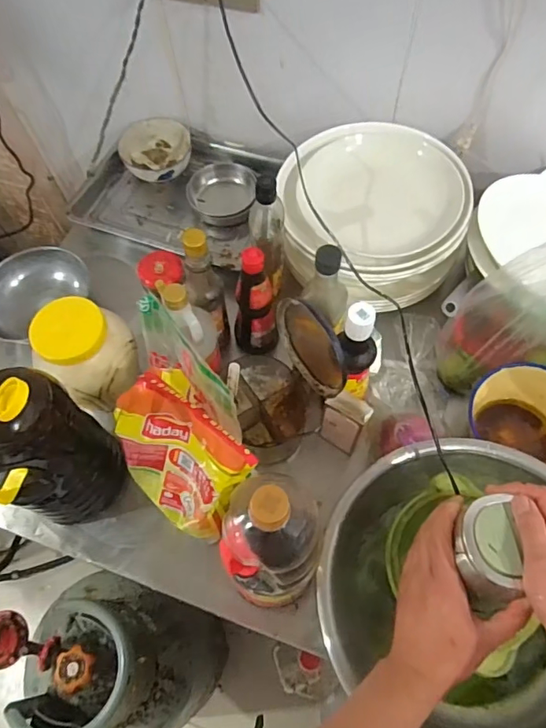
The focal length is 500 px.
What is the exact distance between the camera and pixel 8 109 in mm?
902

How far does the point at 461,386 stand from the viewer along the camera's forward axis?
73.1 centimetres

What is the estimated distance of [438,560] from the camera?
1.567ft

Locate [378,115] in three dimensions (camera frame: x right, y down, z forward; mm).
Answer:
(165, -390, 786)

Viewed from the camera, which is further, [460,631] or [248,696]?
[248,696]

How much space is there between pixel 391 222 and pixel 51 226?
2.869ft

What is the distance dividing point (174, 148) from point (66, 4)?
25.2 centimetres

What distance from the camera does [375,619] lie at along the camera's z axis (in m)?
0.617

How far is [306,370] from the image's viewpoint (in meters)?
0.685

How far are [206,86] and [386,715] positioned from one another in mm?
874

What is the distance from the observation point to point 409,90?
29.06 inches

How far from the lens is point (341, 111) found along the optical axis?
0.810m

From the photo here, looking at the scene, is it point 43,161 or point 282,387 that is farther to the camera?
point 43,161

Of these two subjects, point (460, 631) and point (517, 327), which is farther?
point (517, 327)

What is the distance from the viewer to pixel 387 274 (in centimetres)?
70.0

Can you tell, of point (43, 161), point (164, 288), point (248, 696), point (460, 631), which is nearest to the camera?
point (460, 631)

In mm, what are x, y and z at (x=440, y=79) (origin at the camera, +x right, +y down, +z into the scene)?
(236, -403, 710)

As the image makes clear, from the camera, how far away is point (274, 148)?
917mm

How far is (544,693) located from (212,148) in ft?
3.023

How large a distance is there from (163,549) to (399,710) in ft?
1.210

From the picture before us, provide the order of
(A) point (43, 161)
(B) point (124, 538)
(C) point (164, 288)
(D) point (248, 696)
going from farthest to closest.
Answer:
(D) point (248, 696) → (A) point (43, 161) → (B) point (124, 538) → (C) point (164, 288)

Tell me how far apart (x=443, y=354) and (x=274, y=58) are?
50.5 cm

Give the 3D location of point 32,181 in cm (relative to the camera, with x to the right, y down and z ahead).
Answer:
(-51.2, -39.0, 106.9)
